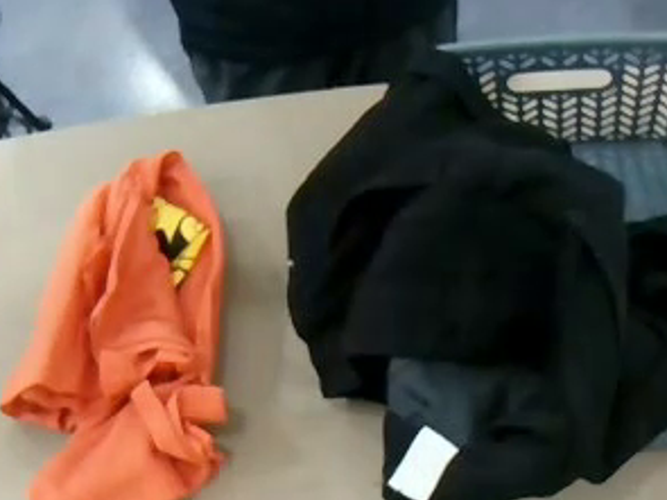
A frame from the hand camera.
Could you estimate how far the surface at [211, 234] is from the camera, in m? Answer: 0.700 meters
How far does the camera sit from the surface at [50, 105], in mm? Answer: 2217 millimeters
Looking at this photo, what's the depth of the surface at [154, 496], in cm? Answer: 59.6 centimeters
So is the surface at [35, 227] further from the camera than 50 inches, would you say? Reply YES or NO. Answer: NO
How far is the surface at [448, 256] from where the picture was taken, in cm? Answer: 46.9 centimeters
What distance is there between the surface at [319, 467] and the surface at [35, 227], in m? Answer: 0.403 meters
